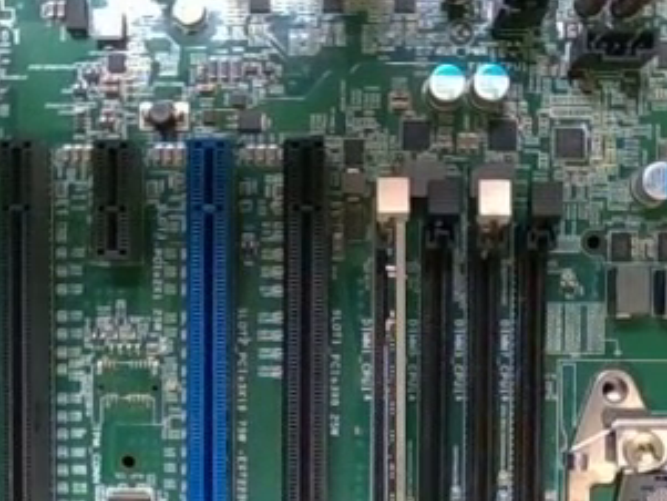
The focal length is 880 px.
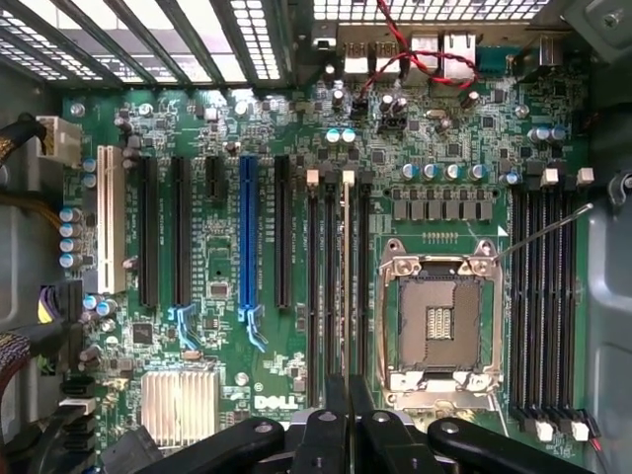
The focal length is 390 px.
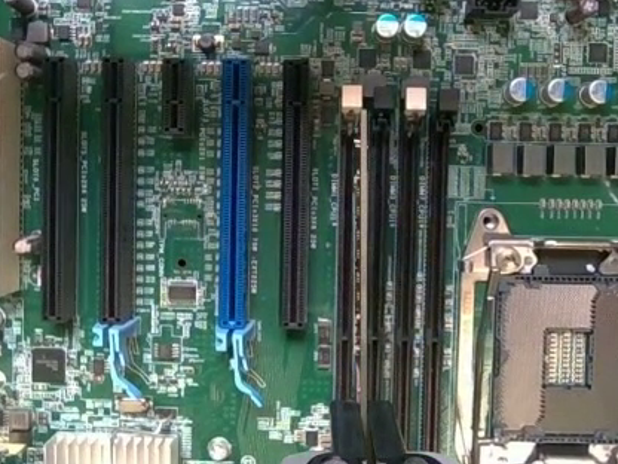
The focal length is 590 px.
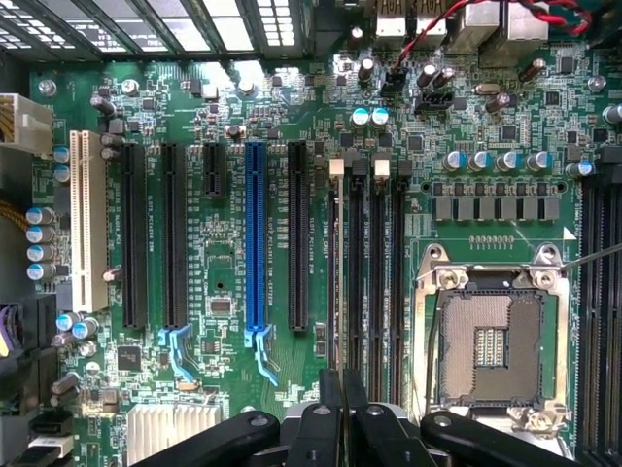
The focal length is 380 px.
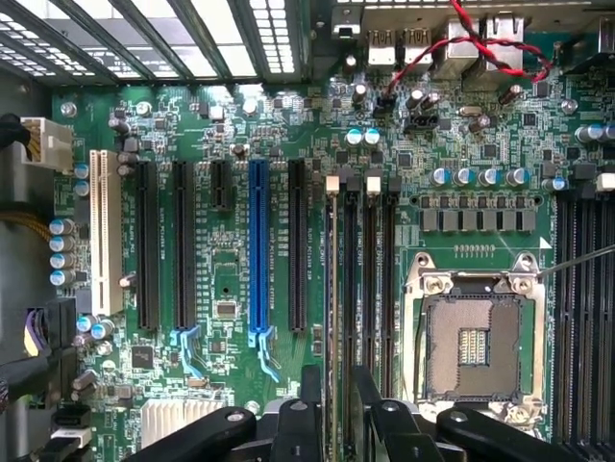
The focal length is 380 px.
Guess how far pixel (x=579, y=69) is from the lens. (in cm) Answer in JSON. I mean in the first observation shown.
{"result_cm": 19.7}
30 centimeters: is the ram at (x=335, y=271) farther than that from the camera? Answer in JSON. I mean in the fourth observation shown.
{"result": false}
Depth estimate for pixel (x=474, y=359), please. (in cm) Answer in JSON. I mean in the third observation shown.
{"result_cm": 20.6}
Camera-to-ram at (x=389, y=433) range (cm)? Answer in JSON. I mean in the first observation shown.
{"result_cm": 18.9}
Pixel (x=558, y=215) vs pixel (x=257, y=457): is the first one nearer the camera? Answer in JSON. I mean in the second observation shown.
{"result": false}
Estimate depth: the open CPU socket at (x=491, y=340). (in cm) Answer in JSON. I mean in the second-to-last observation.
{"result_cm": 19.0}
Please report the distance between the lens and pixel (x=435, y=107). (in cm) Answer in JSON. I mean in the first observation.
{"result_cm": 19.7}
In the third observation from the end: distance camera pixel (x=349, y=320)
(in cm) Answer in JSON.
{"result_cm": 20.6}
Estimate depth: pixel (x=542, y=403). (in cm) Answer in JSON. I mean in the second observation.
{"result_cm": 23.7}
